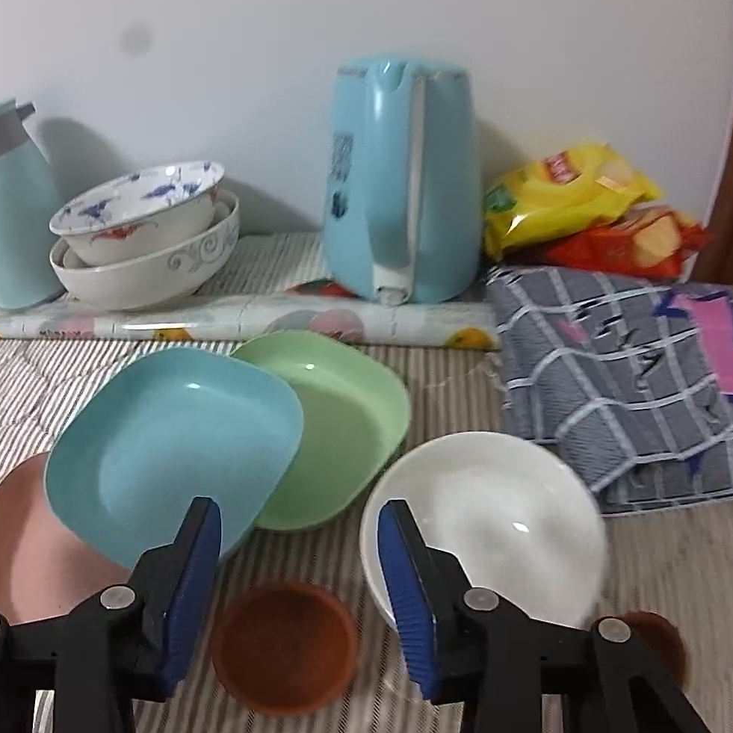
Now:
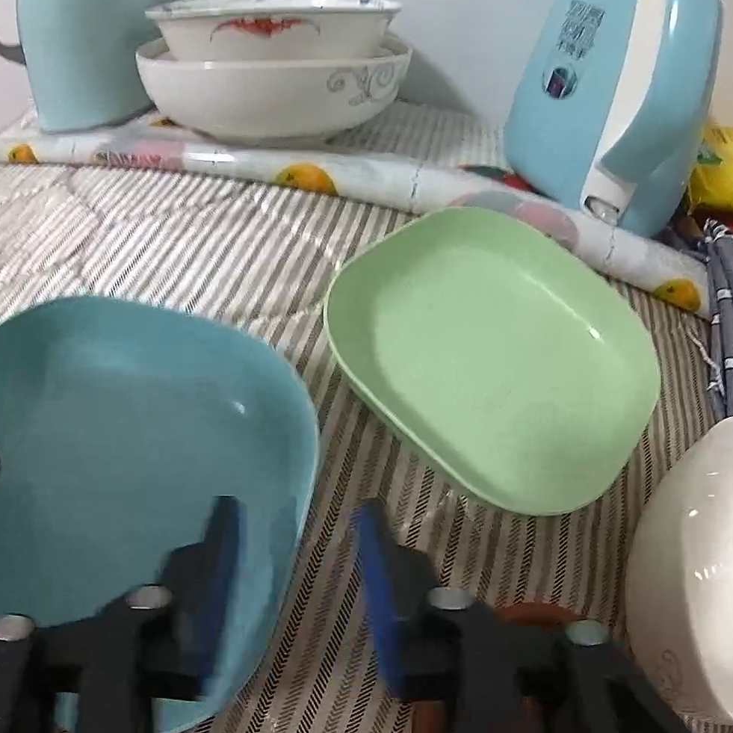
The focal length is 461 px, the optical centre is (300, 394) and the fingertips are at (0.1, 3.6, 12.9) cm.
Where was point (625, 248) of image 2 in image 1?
[406, 321]
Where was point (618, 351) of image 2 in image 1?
[386, 407]
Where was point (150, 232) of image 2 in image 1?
[80, 387]
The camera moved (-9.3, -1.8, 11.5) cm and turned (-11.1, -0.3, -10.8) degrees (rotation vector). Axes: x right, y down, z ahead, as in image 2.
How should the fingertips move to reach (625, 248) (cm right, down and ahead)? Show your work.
Match in image 1: (406, 321)
Lens distortion: too large to triangulate
Estimated depth: about 21.0 cm
Right of the camera: about 19.0 cm
Down from the camera: about -8.5 cm
Offset = (right, down, depth) - fingertips = (19.0, -8.5, 21.0) - (0.1, 3.6, 12.9) = (18.9, -12.1, 8.1) cm
Would the fingertips close on that exact spot? no
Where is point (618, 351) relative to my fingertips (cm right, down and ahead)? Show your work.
Match in image 1: (386, 407)
Lens distortion: too large to triangulate
Estimated depth: about 18.4 cm
Right of the camera: about 15.5 cm
Down from the camera: about -2.0 cm
Offset = (right, down, depth) - fingertips = (15.5, -2.0, 18.4) - (0.1, 3.6, 12.9) = (15.4, -5.6, 5.5) cm
Would the fingertips close on that exact spot? no
